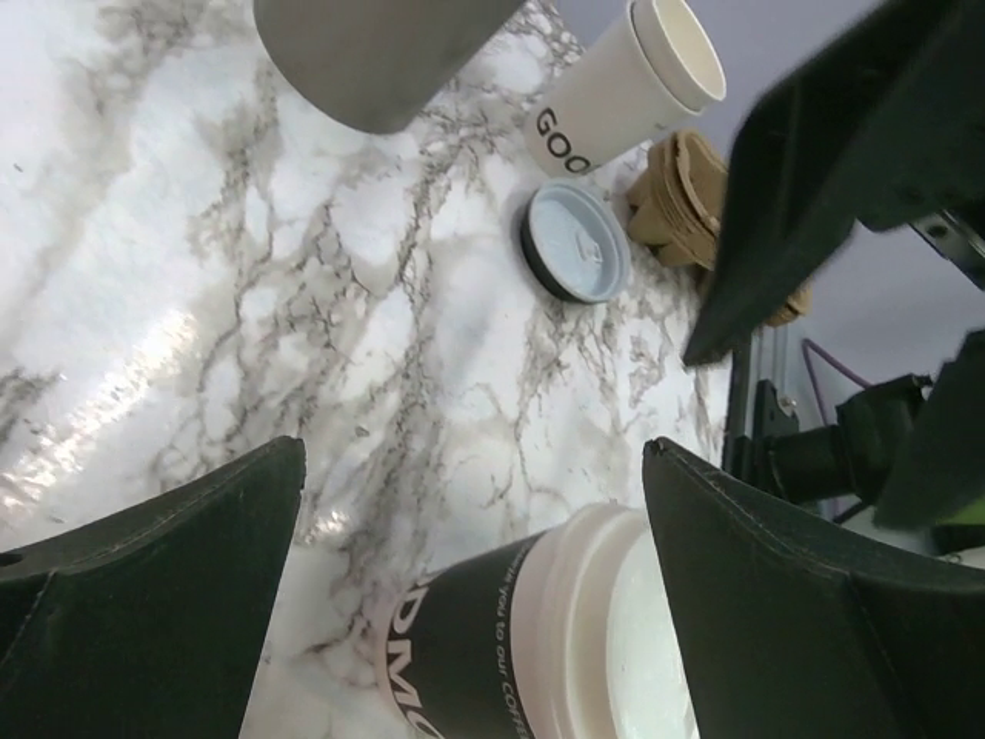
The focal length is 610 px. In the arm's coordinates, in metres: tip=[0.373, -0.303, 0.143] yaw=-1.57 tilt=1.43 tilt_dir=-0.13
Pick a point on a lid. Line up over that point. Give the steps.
Lid: pixel (576, 250)
Spot straight below the gripper: (271, 545)
Offset right in the image ≈ 0.174 m
Offset up in the image ≈ 0.231 m
Image right, in the arm's axes = (cos(yaw), sin(yaw)) = (cos(-1.57), sin(-1.57)) = (0.001, -1.000)
Image up, in the arm's axes = (-sin(yaw), cos(yaw)) = (1.000, 0.001)
Move = offset right × image right + offset up × image up = 0.174 × (0.001, -1.000) + 0.231 × (1.000, 0.001) = (0.231, -0.174) m
Goal = tip + move = (0.373, -0.303) + (0.231, -0.174) = (0.604, -0.477) m
Length of the move = √(0.231² + (-0.174)²) = 0.289 m
Lined up before the move (within 0.02 m)? 0.289 ≥ 0.02, so no
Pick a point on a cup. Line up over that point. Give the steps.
Cup: pixel (607, 103)
Spot straight below the gripper: (271, 545)
Offset right in the image ≈ 0.143 m
Offset up in the image ≈ 0.300 m
Image right, in the arm's axes = (cos(yaw), sin(yaw)) = (cos(-1.57), sin(-1.57)) = (0.001, -1.000)
Image up, in the arm's axes = (-sin(yaw), cos(yaw)) = (1.000, 0.001)
Move = offset right × image right + offset up × image up = 0.143 × (0.001, -1.000) + 0.300 × (1.000, 0.001) = (0.300, -0.143) m
Goal = tip + move = (0.373, -0.303) + (0.300, -0.143) = (0.673, -0.446) m
Length of the move = √(0.300² + (-0.143)²) = 0.332 m
Lined up before the move (within 0.02 m)? 0.332 ≥ 0.02, so no
